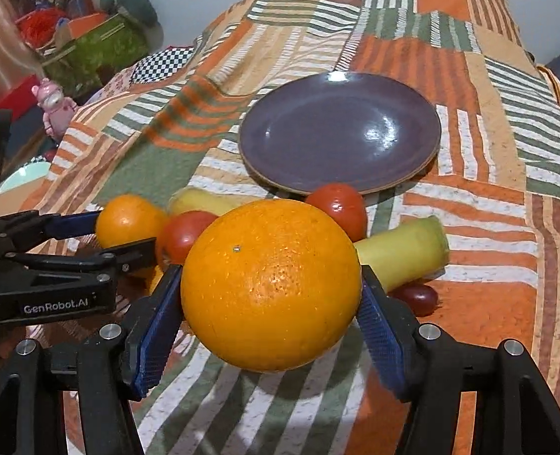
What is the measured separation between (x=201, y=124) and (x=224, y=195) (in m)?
0.136

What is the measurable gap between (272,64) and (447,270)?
37.5cm

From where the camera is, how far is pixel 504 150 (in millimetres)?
231

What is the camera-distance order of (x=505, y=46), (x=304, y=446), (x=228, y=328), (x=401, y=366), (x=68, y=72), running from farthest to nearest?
(x=68, y=72) > (x=505, y=46) > (x=304, y=446) > (x=228, y=328) > (x=401, y=366)

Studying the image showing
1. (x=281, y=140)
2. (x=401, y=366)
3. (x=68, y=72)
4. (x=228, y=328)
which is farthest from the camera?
(x=68, y=72)

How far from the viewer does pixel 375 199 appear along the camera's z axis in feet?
0.750

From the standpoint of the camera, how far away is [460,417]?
123 millimetres

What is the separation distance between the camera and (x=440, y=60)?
34.8 centimetres

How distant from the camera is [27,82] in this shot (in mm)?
682

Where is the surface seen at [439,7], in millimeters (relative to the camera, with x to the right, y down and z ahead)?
(313, -405, 412)

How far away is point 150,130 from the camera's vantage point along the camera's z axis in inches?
12.82

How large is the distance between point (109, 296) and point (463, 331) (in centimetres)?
19.6

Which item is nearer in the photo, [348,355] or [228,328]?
[228,328]

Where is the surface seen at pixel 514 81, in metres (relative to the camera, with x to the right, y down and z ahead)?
(0.350, -0.199, 0.314)

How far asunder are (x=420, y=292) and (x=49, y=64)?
1.785 m

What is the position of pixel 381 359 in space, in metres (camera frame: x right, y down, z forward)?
(0.029, 0.038, 0.079)

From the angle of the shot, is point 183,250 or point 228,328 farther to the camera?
point 183,250

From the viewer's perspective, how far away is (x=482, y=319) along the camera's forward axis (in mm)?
154

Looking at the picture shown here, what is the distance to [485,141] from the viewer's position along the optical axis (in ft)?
0.788

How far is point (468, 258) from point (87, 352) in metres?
0.213

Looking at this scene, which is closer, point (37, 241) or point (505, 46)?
point (37, 241)

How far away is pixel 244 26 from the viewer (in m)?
0.440
